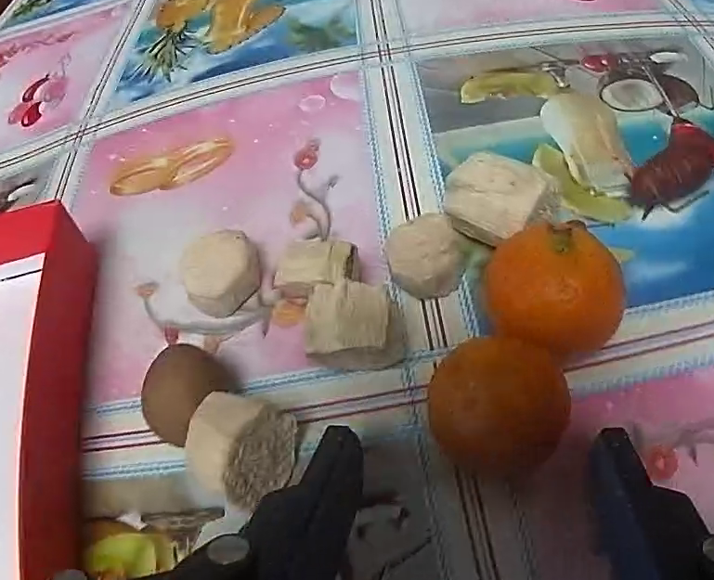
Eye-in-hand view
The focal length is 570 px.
Comparing how far the spot at <564, 401> and the spot at <253, 19> are from the camera, the farther is the spot at <253, 19>.
Between the spot at <544, 489> and the spot at <370, 273>, the one that lies farther from the camera is the spot at <370, 273>.
The spot at <167, 270> sits 18.6 cm from the camera.
From the lens, the spot at <542, 514> is about 12.2 cm away.
The spot at <490, 63> lies at roughly 21.3 cm from the camera.
